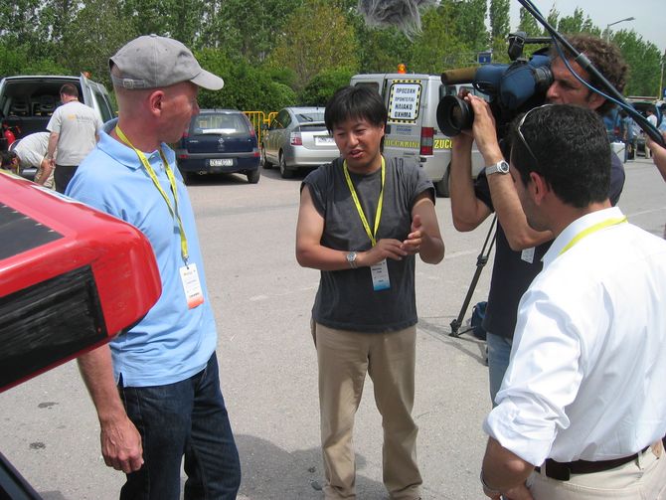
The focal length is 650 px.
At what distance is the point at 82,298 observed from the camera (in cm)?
106

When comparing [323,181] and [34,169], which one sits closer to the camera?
[323,181]

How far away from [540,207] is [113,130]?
1379 millimetres

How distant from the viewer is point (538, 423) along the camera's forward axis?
1360mm

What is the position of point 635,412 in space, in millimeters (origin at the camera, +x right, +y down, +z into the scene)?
(698, 374, 1503)

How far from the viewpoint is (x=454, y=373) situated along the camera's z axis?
4445 millimetres

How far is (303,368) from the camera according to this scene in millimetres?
4422

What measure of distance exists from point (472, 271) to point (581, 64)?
504 cm

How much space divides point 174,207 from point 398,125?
978 cm

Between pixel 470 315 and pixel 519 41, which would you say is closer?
pixel 519 41

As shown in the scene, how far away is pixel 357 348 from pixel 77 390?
2.18 meters

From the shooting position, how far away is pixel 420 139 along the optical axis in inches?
441

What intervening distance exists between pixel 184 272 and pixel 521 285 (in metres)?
1.24

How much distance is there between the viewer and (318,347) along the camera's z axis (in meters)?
2.90

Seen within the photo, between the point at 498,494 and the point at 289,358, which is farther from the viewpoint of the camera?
the point at 289,358

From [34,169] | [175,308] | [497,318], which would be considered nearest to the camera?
[175,308]

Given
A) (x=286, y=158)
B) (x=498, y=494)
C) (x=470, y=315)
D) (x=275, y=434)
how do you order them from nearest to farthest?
1. (x=498, y=494)
2. (x=275, y=434)
3. (x=470, y=315)
4. (x=286, y=158)

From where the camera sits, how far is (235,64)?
23.5 metres

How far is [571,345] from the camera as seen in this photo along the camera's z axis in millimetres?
1360

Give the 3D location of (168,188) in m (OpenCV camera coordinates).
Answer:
(-0.55, -0.21, 2.18)

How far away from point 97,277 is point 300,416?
288cm

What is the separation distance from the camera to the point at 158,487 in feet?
6.82

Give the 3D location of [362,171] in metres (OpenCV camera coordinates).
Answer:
(0.13, -0.34, 2.81)
